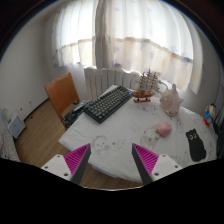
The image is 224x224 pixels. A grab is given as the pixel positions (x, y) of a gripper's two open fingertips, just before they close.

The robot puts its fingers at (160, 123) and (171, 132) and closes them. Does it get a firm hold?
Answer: Yes

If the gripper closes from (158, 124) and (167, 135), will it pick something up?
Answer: Yes

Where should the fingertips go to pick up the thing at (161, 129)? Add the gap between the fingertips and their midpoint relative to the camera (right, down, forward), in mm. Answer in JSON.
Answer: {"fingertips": [[158, 124], [169, 134]], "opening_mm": 90, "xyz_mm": [282, 98, 407]}

